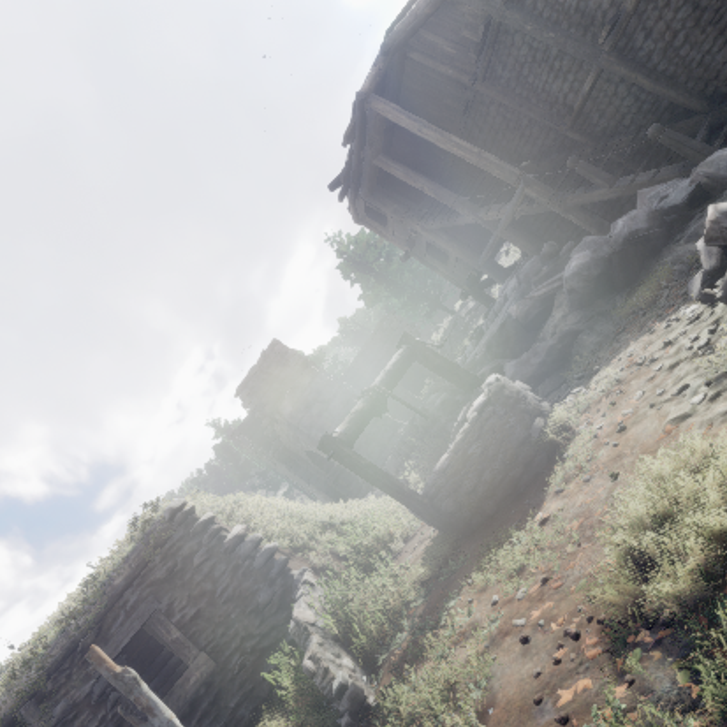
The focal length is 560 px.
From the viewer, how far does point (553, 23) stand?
1451cm

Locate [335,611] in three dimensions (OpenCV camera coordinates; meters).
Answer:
(-0.33, 2.69, 6.00)

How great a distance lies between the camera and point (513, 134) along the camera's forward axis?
1807 cm

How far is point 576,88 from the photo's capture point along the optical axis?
15590mm

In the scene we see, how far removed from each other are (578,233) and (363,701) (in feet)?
60.2

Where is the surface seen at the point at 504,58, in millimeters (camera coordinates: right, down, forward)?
(3746, -8312, 16138)

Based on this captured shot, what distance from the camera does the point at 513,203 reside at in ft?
55.9

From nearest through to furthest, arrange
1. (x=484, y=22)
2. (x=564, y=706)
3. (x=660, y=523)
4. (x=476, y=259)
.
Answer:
(x=564, y=706) < (x=660, y=523) < (x=484, y=22) < (x=476, y=259)

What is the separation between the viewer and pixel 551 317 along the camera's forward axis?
31.1 ft

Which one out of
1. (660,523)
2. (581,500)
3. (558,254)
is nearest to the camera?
(660,523)

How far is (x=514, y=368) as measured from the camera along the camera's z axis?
877 centimetres

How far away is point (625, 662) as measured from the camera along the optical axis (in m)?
2.90

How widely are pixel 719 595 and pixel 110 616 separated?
25.0 ft

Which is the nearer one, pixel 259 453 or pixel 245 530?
pixel 245 530

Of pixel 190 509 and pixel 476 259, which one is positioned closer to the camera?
pixel 190 509

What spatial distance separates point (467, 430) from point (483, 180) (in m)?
15.7

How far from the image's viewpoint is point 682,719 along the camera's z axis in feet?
7.91

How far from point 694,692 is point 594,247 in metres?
8.14

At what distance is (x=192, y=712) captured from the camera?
7308 millimetres

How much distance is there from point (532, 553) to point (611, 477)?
865 millimetres

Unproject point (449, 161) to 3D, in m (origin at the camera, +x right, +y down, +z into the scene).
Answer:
(2.93, -7.15, 20.62)

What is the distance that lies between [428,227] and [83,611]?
55.3 feet
